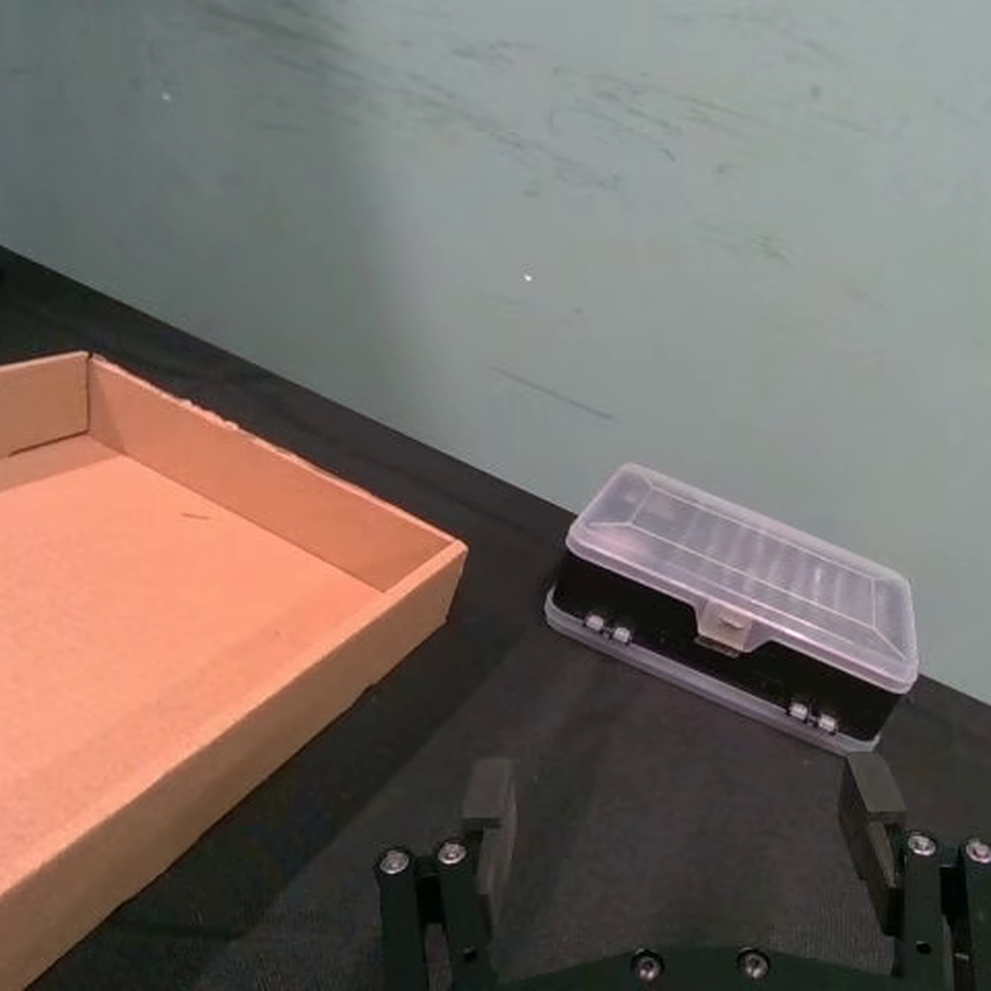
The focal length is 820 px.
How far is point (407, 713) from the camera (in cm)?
29.2
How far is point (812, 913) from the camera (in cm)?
26.8
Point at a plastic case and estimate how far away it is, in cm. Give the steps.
Position in the image: (744, 608)
Edge pixels: (566, 539), (913, 683)
Span in the image = sqrt((913 - 566)^2 + (683 - 539)^2) = 376 px
Real span: about 15.0 cm
Depth = focal length * real span / span in the image = 820 * 15.0 / 376 = 32.7 cm
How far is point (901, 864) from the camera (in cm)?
13.3
